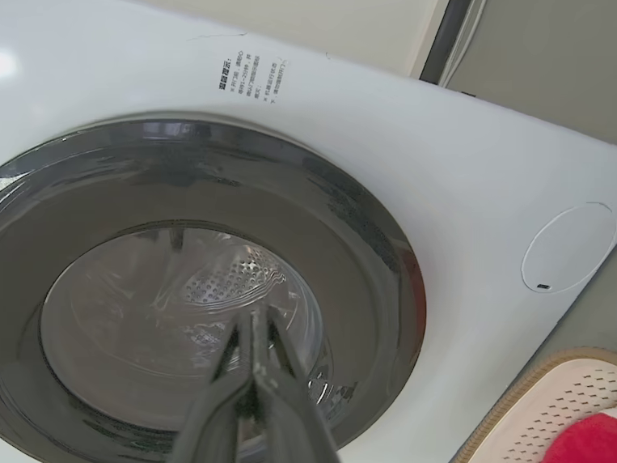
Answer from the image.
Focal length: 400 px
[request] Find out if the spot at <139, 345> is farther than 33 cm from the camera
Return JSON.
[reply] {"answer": true}
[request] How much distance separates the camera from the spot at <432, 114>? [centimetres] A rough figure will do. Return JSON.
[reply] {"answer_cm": 36}
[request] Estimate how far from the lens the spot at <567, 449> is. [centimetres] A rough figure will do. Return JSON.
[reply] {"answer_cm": 39}
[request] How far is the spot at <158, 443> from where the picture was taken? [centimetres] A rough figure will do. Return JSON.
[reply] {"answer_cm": 46}
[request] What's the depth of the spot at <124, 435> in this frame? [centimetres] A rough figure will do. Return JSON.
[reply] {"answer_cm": 44}
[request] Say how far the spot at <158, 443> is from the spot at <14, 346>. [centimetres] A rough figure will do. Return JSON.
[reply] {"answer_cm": 22}
